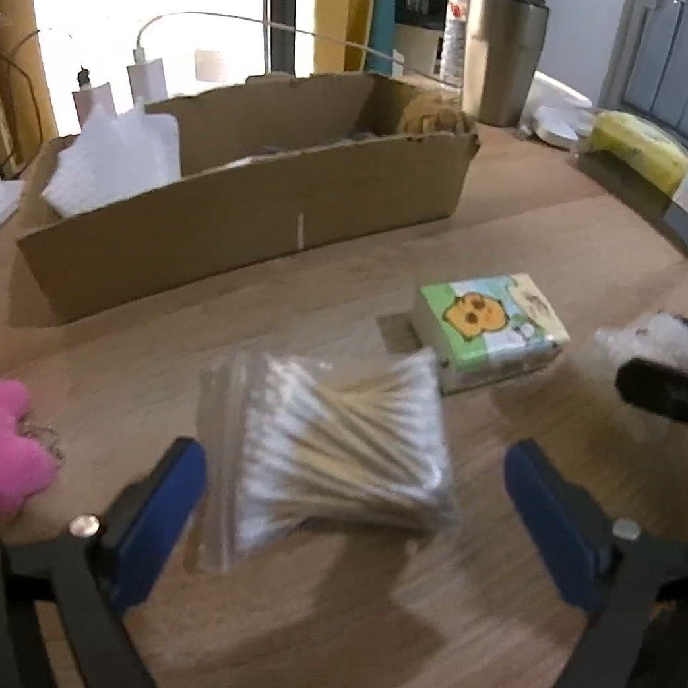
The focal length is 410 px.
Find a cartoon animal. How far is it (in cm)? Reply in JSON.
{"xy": [473, 315], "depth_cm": 17.2}
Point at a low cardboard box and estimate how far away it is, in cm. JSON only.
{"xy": [334, 172], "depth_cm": 19.1}
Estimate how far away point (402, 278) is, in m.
0.22
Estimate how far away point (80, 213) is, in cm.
14.2
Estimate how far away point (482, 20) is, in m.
0.30
